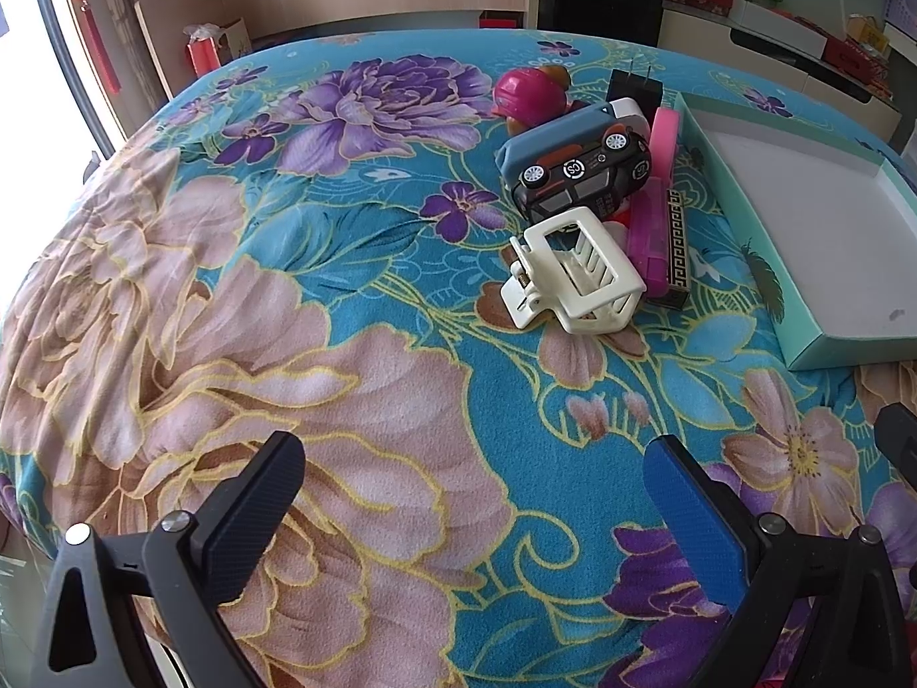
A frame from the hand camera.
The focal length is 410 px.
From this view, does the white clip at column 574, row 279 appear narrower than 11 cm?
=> Yes
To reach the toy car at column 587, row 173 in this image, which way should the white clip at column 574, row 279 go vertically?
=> Up
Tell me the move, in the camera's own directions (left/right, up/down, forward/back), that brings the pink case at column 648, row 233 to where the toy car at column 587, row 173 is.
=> Left: 3.0 cm; up: 2.7 cm; back: 0.1 cm
